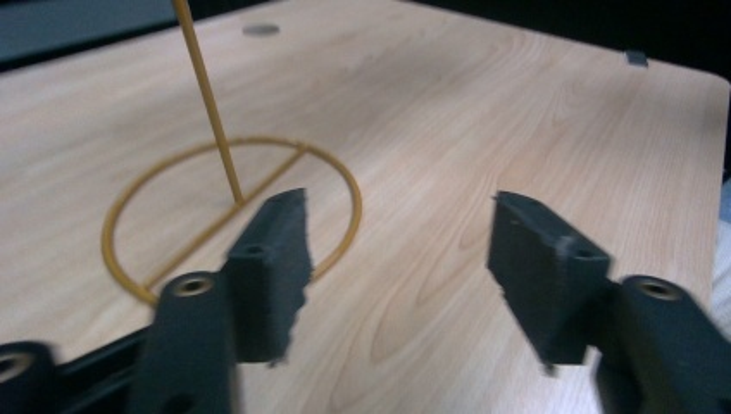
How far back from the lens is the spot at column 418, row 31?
51.4 cm
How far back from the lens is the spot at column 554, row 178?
27.9 cm
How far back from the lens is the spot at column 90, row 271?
20.6 cm
